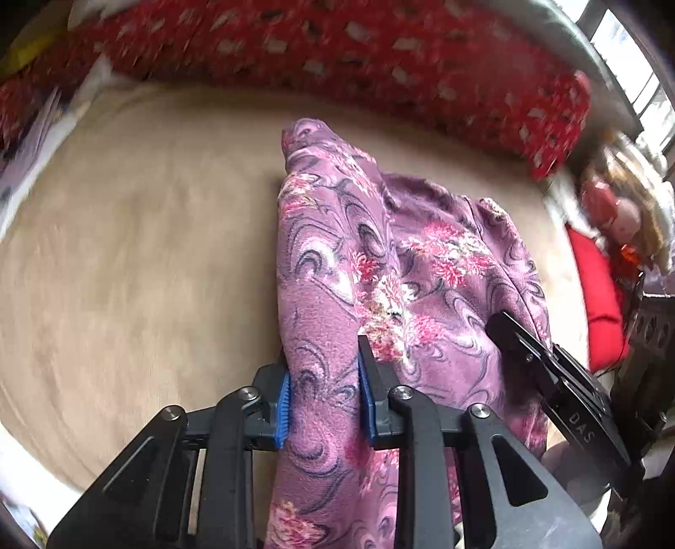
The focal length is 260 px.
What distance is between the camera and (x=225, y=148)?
259 millimetres

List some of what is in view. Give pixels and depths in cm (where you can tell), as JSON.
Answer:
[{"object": "red cushion", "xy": [599, 296]}, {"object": "doll", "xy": [620, 207]}, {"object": "purple floral garment", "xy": [338, 275], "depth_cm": 10.8}]

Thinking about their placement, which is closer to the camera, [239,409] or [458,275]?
[239,409]

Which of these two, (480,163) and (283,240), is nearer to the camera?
(283,240)

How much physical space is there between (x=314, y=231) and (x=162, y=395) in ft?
0.579

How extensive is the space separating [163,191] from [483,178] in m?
0.454

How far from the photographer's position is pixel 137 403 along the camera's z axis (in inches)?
6.00

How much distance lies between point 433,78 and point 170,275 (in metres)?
0.426

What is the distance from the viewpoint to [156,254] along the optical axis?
0.202 metres

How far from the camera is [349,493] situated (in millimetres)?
68

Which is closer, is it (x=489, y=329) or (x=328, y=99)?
(x=489, y=329)

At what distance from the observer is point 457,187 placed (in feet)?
1.051

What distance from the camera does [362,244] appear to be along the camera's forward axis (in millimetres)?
131

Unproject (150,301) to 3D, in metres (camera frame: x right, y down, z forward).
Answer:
(-0.153, 0.020, 0.186)

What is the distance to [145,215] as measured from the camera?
212 millimetres

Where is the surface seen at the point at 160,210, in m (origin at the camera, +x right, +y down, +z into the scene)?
(-0.169, -0.067, 0.217)

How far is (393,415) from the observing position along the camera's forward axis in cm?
6.7

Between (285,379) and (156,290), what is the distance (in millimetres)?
174
